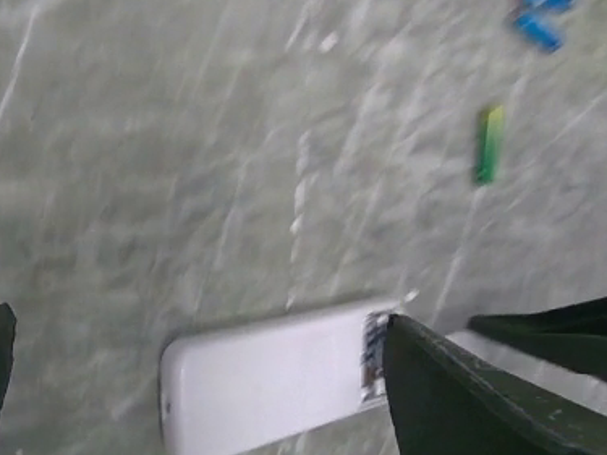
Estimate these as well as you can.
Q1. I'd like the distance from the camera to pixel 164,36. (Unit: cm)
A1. About 24.4 cm.

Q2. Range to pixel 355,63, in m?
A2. About 0.310 m.

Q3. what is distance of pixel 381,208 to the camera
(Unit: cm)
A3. About 33.2 cm.

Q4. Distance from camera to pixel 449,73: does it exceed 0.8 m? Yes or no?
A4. No.

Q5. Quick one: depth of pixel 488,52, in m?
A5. About 0.374 m.

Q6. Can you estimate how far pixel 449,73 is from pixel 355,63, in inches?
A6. About 2.7 in.

